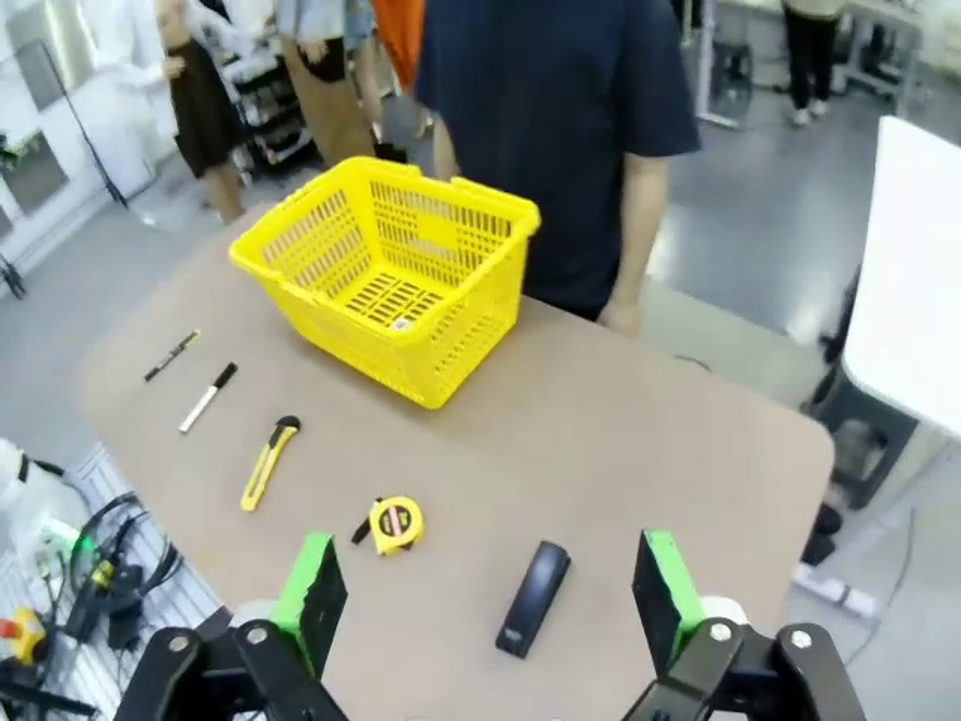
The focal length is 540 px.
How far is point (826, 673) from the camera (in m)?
0.073
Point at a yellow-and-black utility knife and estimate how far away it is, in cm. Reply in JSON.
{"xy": [271, 464], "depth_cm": 67.0}
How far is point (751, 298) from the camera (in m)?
1.983
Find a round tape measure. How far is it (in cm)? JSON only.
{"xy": [397, 523], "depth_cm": 58.5}
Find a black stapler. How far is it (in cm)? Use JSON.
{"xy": [532, 597], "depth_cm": 48.6}
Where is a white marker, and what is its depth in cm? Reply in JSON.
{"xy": [207, 398], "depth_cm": 76.3}
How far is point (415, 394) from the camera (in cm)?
66.9
